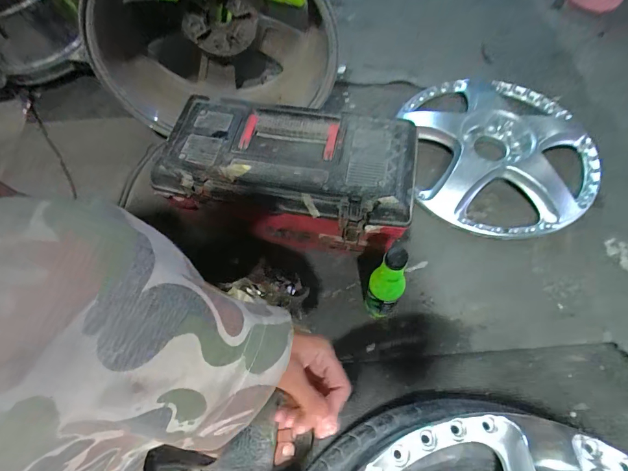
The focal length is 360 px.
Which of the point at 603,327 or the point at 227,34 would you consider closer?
the point at 603,327

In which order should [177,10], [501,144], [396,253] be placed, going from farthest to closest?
1. [501,144]
2. [177,10]
3. [396,253]

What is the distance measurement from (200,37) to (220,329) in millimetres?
772

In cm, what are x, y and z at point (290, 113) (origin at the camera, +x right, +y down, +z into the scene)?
(-4.2, -21.5, 63.4)

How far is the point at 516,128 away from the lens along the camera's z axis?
0.776m

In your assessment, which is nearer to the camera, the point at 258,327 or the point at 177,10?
the point at 258,327

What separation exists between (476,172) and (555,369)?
0.378 meters

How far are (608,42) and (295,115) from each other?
92.6 cm

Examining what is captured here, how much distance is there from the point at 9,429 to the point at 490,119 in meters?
0.896

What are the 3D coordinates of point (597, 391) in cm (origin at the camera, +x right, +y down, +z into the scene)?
(45.4, 25.0, 57.7)

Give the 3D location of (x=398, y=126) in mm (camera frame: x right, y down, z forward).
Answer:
(134, -174, 577)

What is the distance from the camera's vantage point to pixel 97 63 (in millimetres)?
654

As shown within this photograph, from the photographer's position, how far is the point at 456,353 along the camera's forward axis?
616 mm

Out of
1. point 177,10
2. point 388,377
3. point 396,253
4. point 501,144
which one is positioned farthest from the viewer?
point 501,144

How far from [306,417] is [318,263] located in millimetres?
384

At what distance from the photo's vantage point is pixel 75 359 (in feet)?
0.404

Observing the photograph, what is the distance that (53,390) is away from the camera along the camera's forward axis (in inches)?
4.67

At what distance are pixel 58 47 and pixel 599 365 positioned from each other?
1379 mm

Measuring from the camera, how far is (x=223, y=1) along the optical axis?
71.5cm

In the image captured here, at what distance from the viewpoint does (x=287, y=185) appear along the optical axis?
1.807 feet

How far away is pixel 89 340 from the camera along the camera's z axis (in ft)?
0.415

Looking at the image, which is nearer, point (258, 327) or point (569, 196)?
point (258, 327)

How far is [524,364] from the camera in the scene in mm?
601
